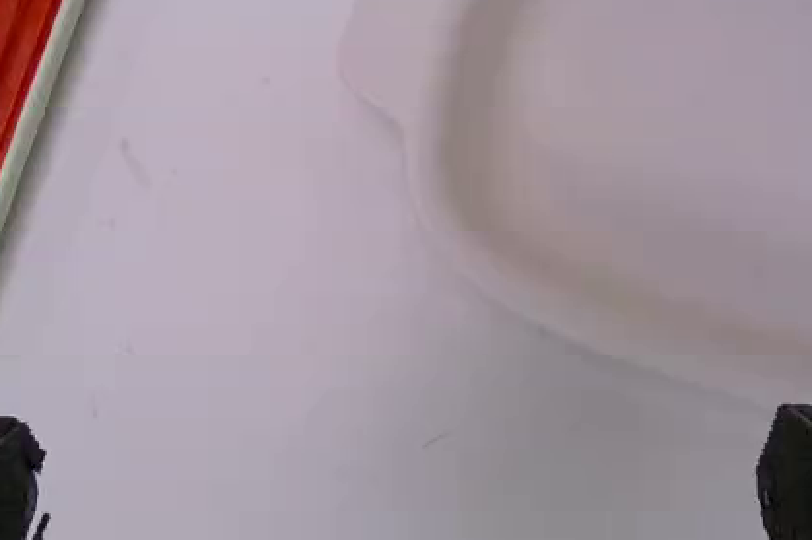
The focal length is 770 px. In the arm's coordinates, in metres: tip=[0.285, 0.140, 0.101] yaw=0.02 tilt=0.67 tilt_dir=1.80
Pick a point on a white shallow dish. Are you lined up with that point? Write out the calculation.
White shallow dish: at (694, 70)
Spot straight below the gripper: (481, 385)
Offset right in the image ≈ 0.068 m
Offset up in the image ≈ 0.093 m
Image right, in the arm's axes = (cos(yaw), sin(yaw)) = (cos(0.02), sin(0.02)) = (1.000, 0.020)
Image up, in the arm's axes = (-sin(yaw), cos(yaw)) = (-0.020, 1.000)
Move = offset right * image right + offset up * image up = 0.068 * (1.000, 0.020) + 0.093 * (-0.020, 1.000) = (0.066, 0.094) m
Goal = tip + move = (0.285, 0.140) + (0.066, 0.094) = (0.351, 0.234) m
Length of the move = sqrt(0.066^2 + 0.094^2) = 0.115 m
Lined up (within 0.02 m)? 0.115 >= 0.02, so no
